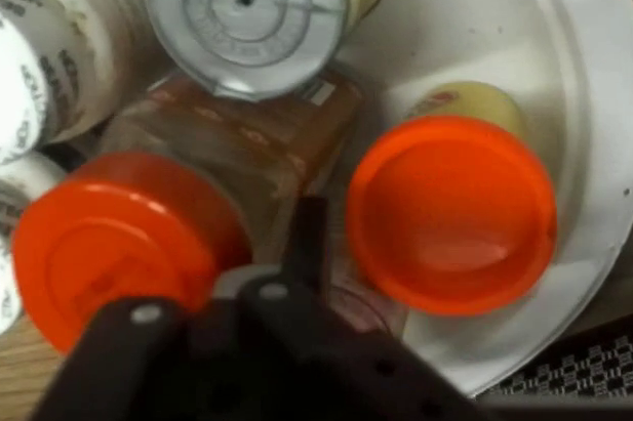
The way the orange lid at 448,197 must go, vertically in the frame, to land at the plate at 508,12 is up.
For the plate at 508,12 to be centred across the width of the image, it must move to the left.
